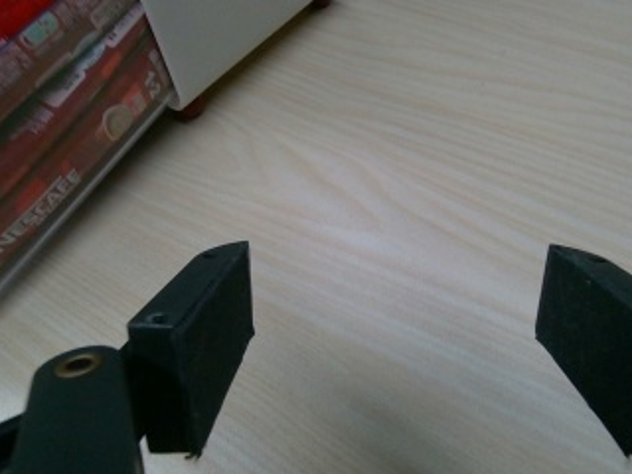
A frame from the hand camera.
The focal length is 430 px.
Going by depth from the camera, is the white box at (222, 32) the nearer one relative to the drawer at (22, 149)? Write 1 for yes and 0 for no. -> 0
Identify whichever of the surface at (429, 139) and the surface at (346, 417) lies farther from the camera. -> The surface at (429, 139) is further away.
So how far away from us is the surface at (202, 301) in this picture? -> 7.3 centimetres from the camera.
Identify the one closer to the camera: the surface at (38, 166) or the surface at (346, 44). -> It looks like the surface at (38, 166) is nearer.
Estimate depth: the surface at (277, 127). -> That's 21.8 centimetres.
Camera-to-surface at (36, 245) range? -> That's 17.0 centimetres.
how far between the drawer at (22, 149) and the white box at (222, 32) -> The distance is about 9.8 centimetres.
